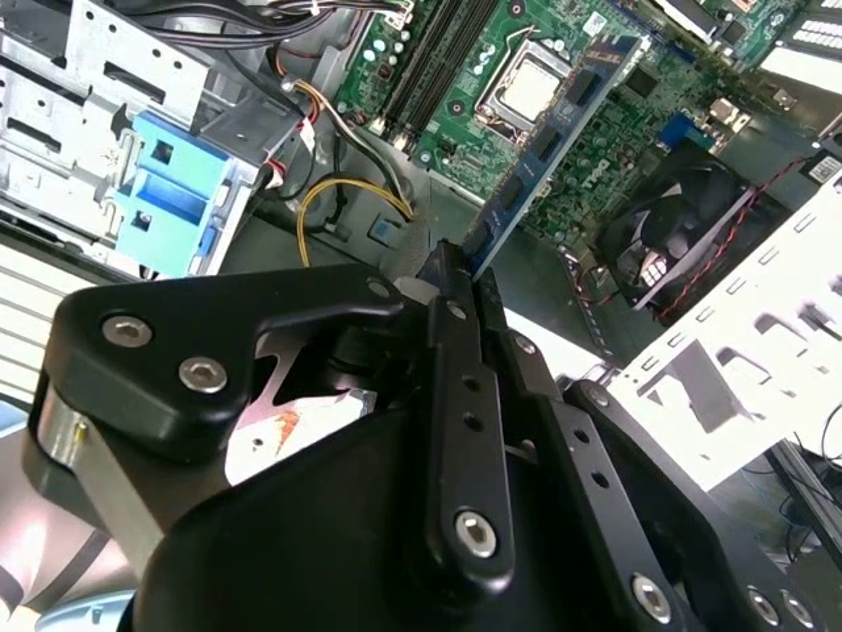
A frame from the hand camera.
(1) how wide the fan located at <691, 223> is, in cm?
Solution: ~9.2 cm
